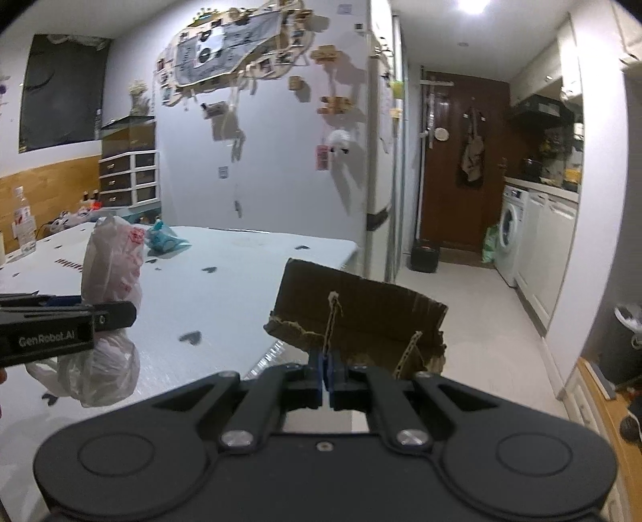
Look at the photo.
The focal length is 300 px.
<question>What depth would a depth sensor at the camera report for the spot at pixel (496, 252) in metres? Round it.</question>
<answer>2.6 m</answer>
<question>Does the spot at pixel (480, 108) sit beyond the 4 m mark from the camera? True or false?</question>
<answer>false</answer>
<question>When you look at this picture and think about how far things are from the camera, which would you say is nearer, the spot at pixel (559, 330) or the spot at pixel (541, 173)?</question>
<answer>the spot at pixel (559, 330)</answer>
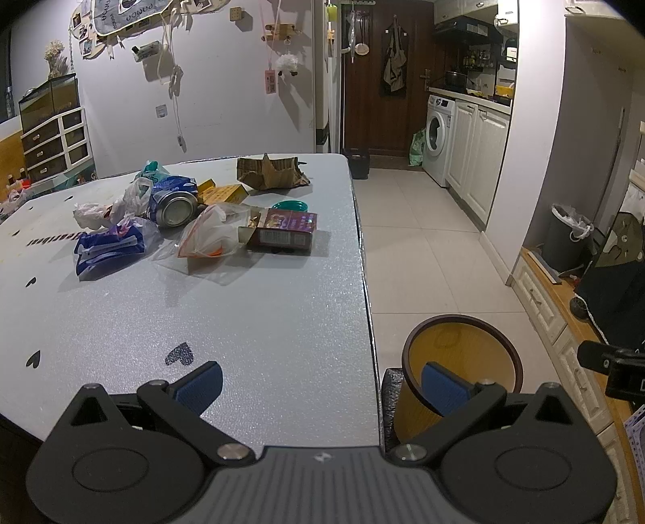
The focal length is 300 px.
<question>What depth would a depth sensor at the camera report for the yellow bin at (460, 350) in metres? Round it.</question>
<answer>0.6 m</answer>
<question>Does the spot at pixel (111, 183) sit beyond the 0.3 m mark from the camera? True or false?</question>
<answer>true</answer>
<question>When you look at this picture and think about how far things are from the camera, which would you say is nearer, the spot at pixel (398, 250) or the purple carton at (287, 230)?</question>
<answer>the purple carton at (287, 230)</answer>
